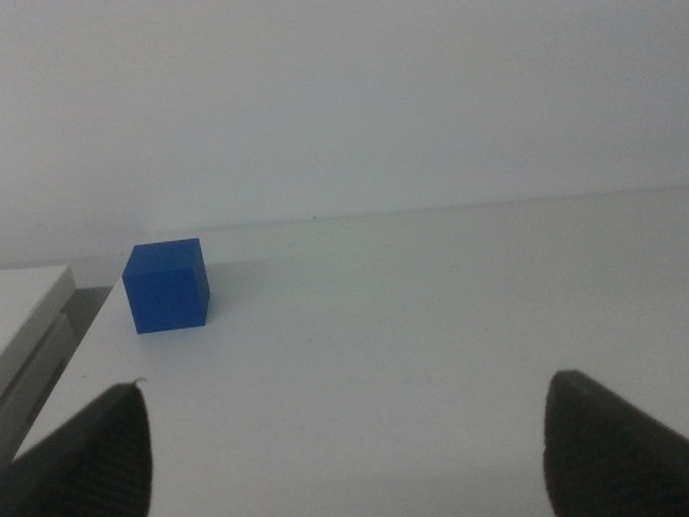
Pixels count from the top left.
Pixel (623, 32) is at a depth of 57 centimeters.
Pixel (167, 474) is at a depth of 36 centimeters.
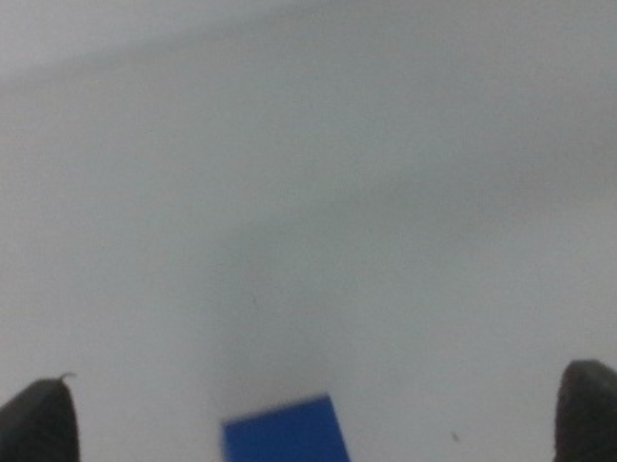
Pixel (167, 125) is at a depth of 57 centimeters.
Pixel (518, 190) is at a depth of 58 centimeters.
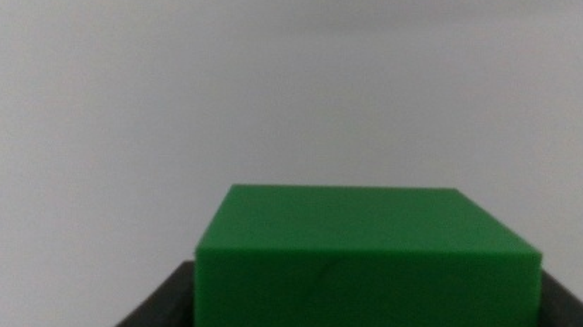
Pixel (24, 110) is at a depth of 26 centimeters.
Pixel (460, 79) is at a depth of 27 centimeters.
